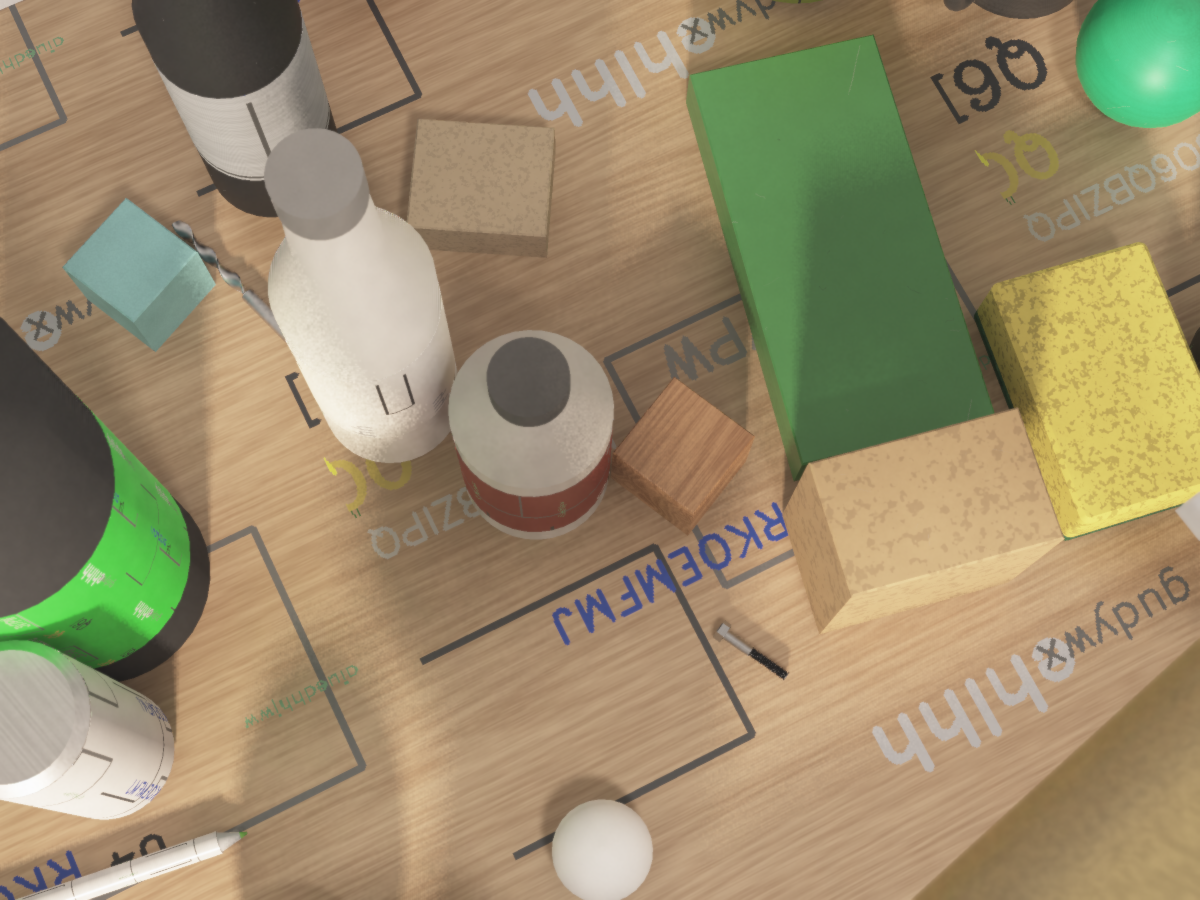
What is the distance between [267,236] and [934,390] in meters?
0.30

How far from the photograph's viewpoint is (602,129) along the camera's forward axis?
2.556 feet

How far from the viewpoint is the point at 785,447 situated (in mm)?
737

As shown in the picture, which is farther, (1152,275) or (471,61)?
(471,61)

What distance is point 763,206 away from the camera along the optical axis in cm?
74.0

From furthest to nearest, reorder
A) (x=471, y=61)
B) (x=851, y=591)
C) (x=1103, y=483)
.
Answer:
(x=471, y=61)
(x=1103, y=483)
(x=851, y=591)

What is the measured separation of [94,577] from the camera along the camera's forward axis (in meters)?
0.58

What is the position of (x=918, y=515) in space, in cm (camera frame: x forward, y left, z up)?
(64.3, -11.9, -2.5)

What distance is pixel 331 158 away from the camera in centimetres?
52.3

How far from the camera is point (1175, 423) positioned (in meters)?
0.71

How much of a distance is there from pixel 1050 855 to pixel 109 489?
0.38 m

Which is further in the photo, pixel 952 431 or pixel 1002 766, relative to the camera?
pixel 1002 766

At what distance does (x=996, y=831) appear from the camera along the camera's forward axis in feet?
0.95

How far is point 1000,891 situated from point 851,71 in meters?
0.54

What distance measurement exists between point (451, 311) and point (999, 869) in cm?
51.4

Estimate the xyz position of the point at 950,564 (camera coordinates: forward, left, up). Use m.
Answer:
(0.638, -0.130, -0.043)

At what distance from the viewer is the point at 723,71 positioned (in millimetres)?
756
